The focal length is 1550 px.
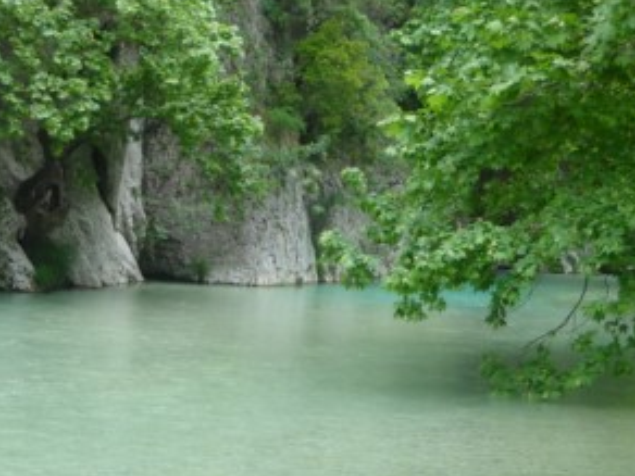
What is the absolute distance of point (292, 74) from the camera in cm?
4015

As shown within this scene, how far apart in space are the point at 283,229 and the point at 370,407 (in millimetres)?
23405

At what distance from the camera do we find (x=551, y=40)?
8.71 meters

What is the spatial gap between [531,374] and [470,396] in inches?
114

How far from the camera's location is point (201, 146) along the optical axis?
32167 millimetres

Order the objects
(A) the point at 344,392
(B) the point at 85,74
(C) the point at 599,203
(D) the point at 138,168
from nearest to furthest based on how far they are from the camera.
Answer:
(C) the point at 599,203
(A) the point at 344,392
(B) the point at 85,74
(D) the point at 138,168

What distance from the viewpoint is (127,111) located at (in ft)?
97.9

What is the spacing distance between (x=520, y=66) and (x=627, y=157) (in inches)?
98.8

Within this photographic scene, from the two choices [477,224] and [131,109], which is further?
[131,109]

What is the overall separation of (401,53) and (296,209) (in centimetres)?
740

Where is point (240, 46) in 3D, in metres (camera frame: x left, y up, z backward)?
(1.52, 3.72, -30.41)

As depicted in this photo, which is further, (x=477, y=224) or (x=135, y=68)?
(x=135, y=68)

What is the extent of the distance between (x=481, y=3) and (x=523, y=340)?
11128mm

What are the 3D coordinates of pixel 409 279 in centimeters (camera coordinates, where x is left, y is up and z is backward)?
(-86, -39, -1462)

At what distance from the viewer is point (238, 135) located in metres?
30.1

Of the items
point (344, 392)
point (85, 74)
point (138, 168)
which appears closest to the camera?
point (344, 392)

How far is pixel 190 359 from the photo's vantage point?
1888cm

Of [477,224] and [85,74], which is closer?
[477,224]

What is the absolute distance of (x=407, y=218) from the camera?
1510cm

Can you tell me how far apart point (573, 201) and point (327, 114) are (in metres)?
28.1

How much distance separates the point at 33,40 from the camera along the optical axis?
92.6 feet

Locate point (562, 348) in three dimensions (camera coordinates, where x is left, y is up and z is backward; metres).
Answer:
(-3.31, -1.51, -21.23)

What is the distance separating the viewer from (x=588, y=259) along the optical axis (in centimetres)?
1372
